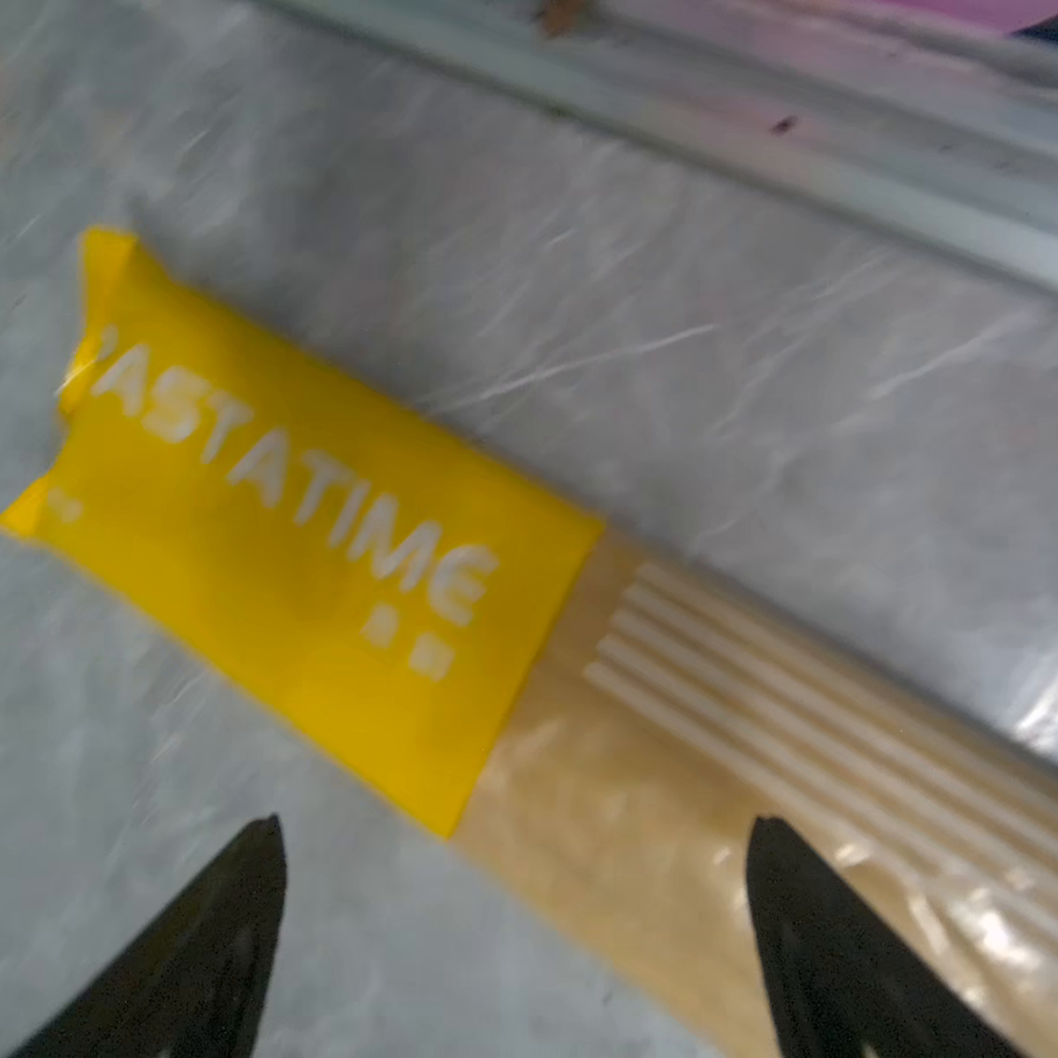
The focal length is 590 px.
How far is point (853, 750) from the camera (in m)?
0.114
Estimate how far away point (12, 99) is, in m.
0.198
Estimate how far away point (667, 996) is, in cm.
12.3
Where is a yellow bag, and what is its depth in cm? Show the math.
Location: (569, 702)
Opposite edges: (543, 914), (730, 594)
Size in pixels = √((730 - 543)² + (914 - 594)²) = 371 px
Real size ≈ 7.8 cm
Depth = focal length × real size / size in pixels = 590 × 7.8 / 371 = 12.4 cm
